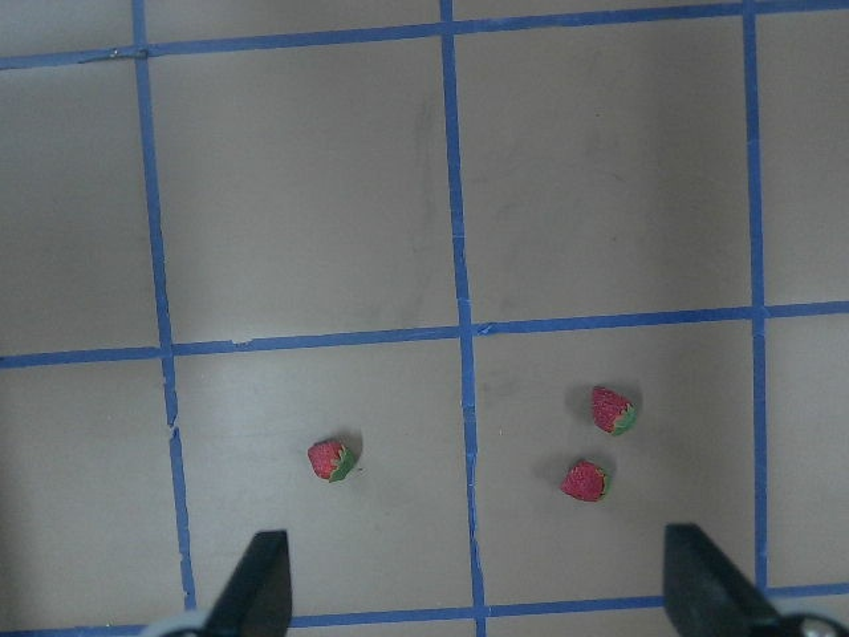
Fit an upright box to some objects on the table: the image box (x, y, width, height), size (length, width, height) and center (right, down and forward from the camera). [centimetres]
- red strawberry: [592, 386, 45, 49]; [3.2, 2.9, 3.2]; [14.6, 7.3, 48.7] cm
- red strawberry: [308, 439, 48, 43]; [3.3, 2.8, 2.8]; [-7.4, 11.0, 49.3] cm

